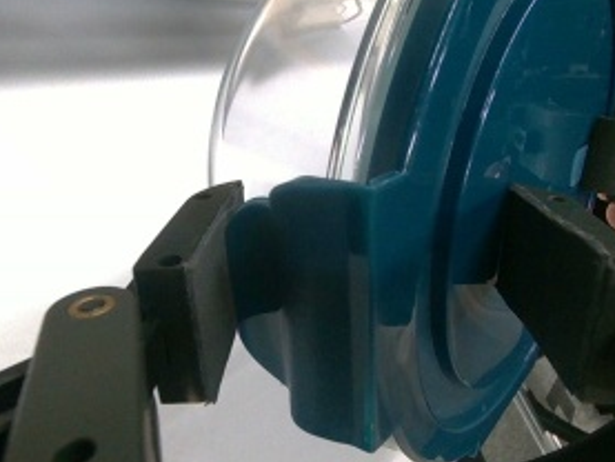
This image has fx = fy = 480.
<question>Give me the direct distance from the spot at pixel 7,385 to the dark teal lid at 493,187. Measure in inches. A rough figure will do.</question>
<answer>4</answer>
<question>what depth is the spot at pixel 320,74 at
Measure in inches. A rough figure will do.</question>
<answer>4</answer>
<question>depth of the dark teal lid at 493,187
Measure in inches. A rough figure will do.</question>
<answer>4</answer>
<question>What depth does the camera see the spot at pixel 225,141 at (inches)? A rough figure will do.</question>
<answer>6</answer>
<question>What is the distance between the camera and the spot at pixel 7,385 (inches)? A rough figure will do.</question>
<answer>3</answer>
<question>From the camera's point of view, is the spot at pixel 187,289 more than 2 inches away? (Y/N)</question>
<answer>Y</answer>
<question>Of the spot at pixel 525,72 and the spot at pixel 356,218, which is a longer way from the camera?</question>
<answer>spot at pixel 525,72</answer>
